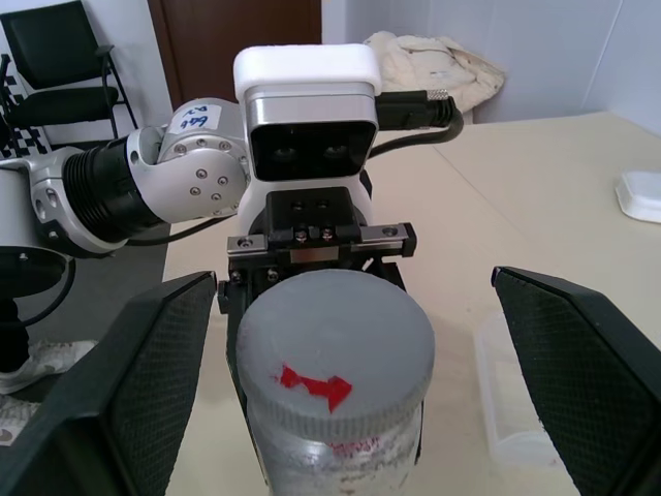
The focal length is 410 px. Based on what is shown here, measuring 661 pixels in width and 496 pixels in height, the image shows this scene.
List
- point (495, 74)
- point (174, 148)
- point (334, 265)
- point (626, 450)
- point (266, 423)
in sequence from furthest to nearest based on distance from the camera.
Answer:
point (495, 74) → point (174, 148) → point (334, 265) → point (266, 423) → point (626, 450)

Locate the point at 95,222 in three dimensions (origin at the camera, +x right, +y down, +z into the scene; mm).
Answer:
(-134, -14, 237)

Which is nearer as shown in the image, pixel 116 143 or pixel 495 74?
pixel 116 143

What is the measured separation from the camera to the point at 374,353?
8.8cm

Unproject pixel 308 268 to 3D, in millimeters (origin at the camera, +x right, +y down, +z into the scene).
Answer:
(-6, 7, 148)

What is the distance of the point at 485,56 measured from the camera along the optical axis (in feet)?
3.459

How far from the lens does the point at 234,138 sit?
21.9 cm

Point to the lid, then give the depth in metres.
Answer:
[335,373], 0.084 metres

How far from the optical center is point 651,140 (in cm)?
66.6

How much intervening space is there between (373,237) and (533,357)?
0.072 metres

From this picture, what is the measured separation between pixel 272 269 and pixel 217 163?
9.7cm

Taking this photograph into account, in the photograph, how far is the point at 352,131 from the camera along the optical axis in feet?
0.420

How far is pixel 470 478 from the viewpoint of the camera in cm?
24.9

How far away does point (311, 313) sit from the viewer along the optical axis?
0.096 meters

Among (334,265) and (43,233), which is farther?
(43,233)

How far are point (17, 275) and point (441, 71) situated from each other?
1078mm

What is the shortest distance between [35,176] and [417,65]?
1.043m

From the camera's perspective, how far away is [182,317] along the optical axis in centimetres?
8.0

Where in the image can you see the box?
(513, 413)
